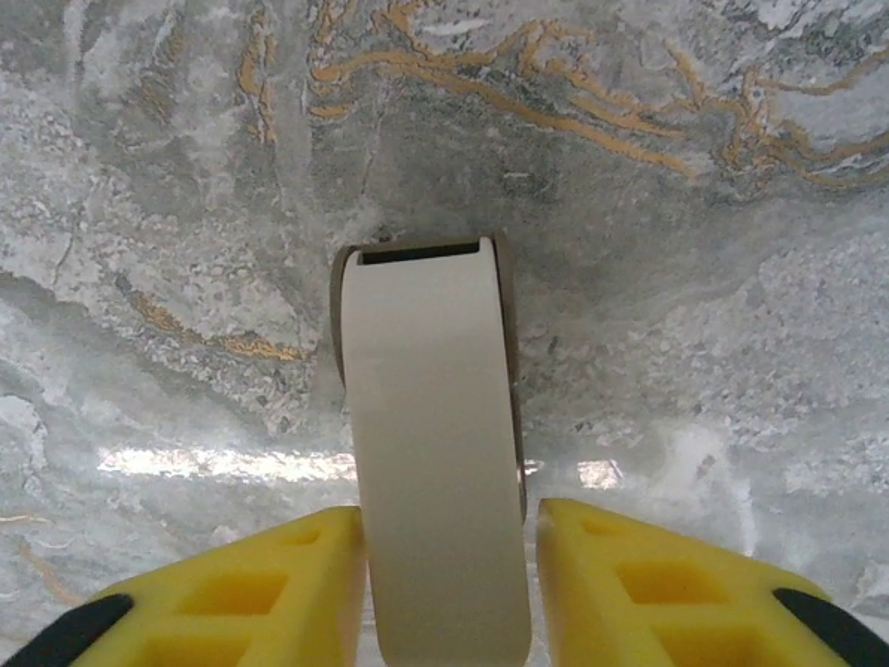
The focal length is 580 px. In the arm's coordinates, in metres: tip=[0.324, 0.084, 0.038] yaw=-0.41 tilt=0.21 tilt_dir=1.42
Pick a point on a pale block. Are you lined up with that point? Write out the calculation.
Pale block: at (431, 445)
Spot straight below the gripper: (451, 530)
Error right in the picture ≈ -0.002 m
Error up in the picture ≈ 0.021 m
Picture right, in the arm's axes = (cos(yaw), sin(yaw)) = (cos(-0.41), sin(-0.41)) = (0.917, -0.399)
Picture up, in the arm's axes = (-sin(yaw), cos(yaw)) = (0.399, 0.917)
Move = error right × picture right + error up × picture up = -0.002 × (0.917, -0.399) + 0.021 × (0.399, 0.917) = (0.007, 0.020) m
Goal = tip + move = (0.324, 0.084) + (0.007, 0.020) = (0.331, 0.104) m
Distance to move = √(0.007² + 0.020²) = 0.021 m
Lined up (within 0.02 m)? 0.021 ≥ 0.02, so no
